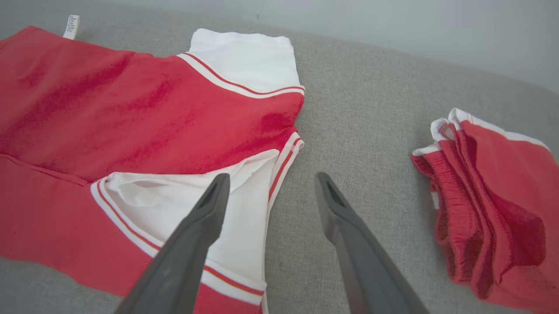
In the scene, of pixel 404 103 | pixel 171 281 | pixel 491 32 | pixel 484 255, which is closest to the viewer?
pixel 171 281

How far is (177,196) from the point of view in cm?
17.2

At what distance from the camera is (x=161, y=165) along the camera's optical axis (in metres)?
0.193

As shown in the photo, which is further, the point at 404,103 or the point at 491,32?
the point at 491,32

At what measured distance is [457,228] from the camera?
6.05 inches

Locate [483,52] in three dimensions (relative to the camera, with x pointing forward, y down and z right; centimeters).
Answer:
(40.9, -20.9, 41.2)

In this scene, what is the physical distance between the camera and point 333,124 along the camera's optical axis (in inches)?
9.01

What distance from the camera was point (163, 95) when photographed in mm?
226

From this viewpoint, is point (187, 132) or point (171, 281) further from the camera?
point (187, 132)

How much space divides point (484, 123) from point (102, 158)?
0.352 meters

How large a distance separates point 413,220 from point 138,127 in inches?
10.89

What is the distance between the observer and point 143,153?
20.0 cm

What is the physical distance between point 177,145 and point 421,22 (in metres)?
0.477

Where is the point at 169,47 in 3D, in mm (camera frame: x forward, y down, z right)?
(275, -141, -141)

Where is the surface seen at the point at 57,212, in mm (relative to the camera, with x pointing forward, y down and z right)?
(165, 46, -179)

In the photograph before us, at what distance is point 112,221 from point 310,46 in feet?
0.970

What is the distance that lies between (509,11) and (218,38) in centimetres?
48.2

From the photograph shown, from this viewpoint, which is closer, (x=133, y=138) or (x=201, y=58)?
(x=133, y=138)

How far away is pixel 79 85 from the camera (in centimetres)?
21.9

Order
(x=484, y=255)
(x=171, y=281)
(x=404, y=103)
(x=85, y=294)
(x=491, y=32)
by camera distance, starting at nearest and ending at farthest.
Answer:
1. (x=171, y=281)
2. (x=484, y=255)
3. (x=85, y=294)
4. (x=404, y=103)
5. (x=491, y=32)

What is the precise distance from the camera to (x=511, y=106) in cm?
27.2

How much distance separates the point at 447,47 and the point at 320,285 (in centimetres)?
51.2

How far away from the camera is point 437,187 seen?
0.184 metres
